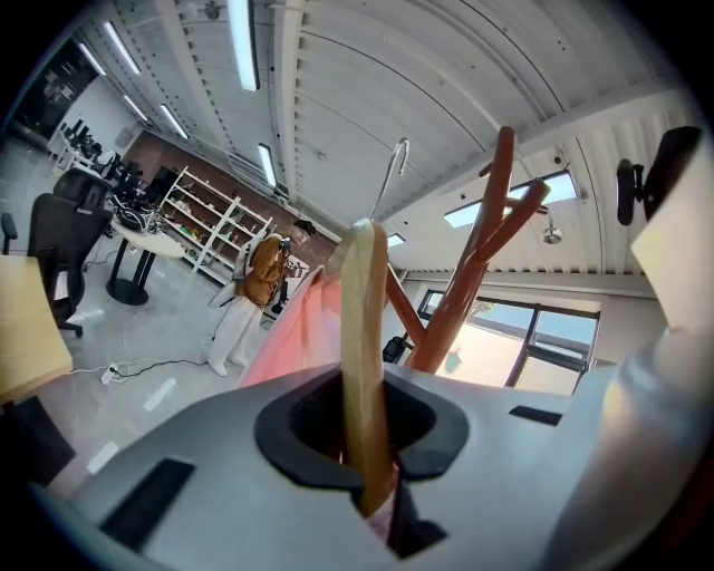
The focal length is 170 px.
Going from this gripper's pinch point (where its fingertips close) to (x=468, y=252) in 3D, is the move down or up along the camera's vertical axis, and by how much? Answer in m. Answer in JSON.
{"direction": "up", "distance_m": 0.087}

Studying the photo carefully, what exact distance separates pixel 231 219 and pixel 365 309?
4.732m

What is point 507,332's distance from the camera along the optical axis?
225.3 cm

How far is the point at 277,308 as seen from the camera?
3.053 meters

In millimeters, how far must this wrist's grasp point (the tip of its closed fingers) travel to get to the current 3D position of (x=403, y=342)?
4487

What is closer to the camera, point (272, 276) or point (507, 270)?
point (272, 276)

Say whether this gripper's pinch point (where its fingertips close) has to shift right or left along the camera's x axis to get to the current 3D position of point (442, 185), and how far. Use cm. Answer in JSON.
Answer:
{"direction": "right", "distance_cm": 85.4}

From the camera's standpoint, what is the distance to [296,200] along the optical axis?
409.1cm

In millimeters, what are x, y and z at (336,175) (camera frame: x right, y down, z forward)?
(-341, -1799, 2526)

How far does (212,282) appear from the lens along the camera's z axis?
3.266 meters

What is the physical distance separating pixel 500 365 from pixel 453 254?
6.850 feet

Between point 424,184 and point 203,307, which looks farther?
point 203,307

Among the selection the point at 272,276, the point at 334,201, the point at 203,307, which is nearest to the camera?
the point at 272,276

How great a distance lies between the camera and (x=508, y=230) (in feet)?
0.400

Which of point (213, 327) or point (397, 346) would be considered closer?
point (213, 327)

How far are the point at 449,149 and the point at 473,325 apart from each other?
3047 mm

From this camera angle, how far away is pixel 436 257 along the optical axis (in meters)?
3.311

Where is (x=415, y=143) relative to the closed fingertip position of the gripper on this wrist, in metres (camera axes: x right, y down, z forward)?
(0.576, -1.452, 1.237)

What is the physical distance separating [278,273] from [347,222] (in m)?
3.140

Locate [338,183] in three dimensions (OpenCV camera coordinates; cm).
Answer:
(-32.2, -176.8, 272.0)

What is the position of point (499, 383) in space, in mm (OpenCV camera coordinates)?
(2246, 1579, 1962)

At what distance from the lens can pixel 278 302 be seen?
3.096m

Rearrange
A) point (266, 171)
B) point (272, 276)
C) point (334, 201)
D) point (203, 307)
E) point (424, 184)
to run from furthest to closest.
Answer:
point (334, 201), point (266, 171), point (203, 307), point (424, 184), point (272, 276)

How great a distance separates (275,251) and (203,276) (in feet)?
11.758

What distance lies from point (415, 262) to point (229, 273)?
4.806m

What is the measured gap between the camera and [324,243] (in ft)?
15.275

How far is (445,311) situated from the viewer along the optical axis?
0.516 ft
